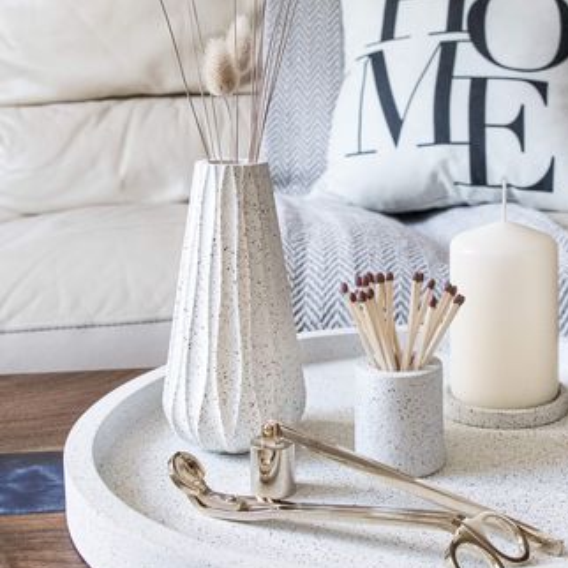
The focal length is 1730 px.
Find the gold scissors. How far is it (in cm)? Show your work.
Location: (448, 517)
Opposite edges: (170, 468), (561, 542)
Size in the image = √((561 - 170)² + (542 - 468)²) = 398 px
Real size ≈ 17.5 cm
Depth = focal length · real size / size in the image = 1730 · 17.5 / 398 = 76.1 cm
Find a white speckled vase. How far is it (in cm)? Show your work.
Location: (233, 316)
Opposite edges: (230, 450), (233, 164)
Size in the image = √((233 - 230)² + (450 - 164)²) = 286 px
Real size ≈ 13.5 cm
Depth = focal length · real size / size in the image = 1730 · 13.5 / 286 = 81.7 cm
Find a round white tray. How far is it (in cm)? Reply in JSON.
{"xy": [404, 567], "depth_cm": 74.2}
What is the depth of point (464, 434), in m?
0.853
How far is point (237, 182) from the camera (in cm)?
81.7
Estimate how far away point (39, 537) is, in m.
0.781
